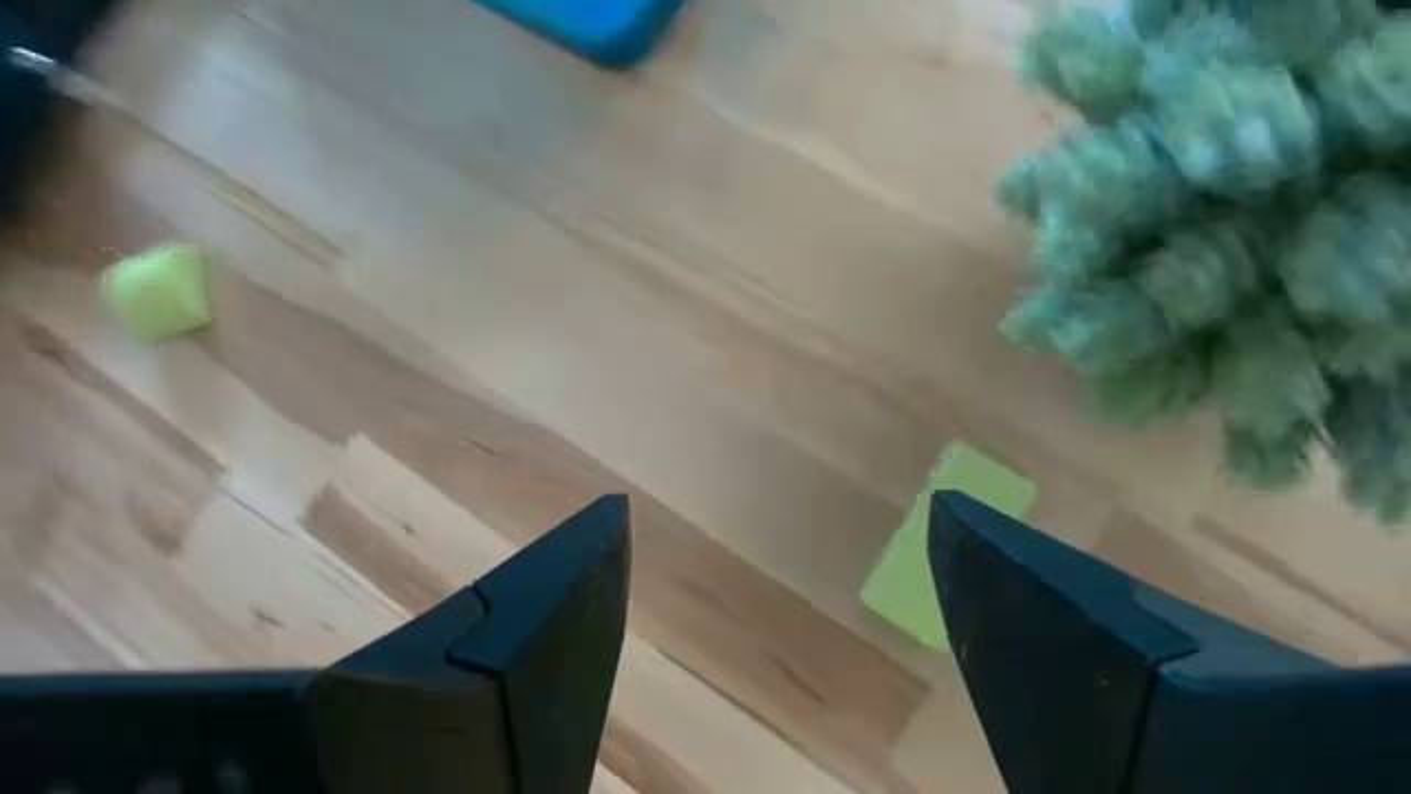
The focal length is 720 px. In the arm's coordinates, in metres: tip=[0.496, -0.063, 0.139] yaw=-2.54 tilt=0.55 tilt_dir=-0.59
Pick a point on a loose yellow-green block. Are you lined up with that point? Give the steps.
Loose yellow-green block: at (905, 578)
Spot straight below the gripper: (843, 509)
Offset right in the picture: about 0.019 m
Offset up in the picture: about -0.022 m
Picture right, in the arm's axes = (cos(yaw), sin(yaw)) = (cos(-2.54), sin(-2.54)) = (-0.824, -0.566)
Picture up, in the arm's axes = (-sin(yaw), cos(yaw)) = (0.566, -0.824)
Move = offset right * picture right + offset up * picture up = 0.019 * (-0.824, -0.566) + (-0.022) * (0.566, -0.824) = (-0.028, 0.007) m
New position = tip + move = (0.496, -0.063) + (-0.028, 0.007) = (0.468, -0.056) m
Length of the move = sqrt((-0.028)^2 + 0.007^2) = 0.029 m
Lined up (within 0.02 m)? 0.029 >= 0.02, so no
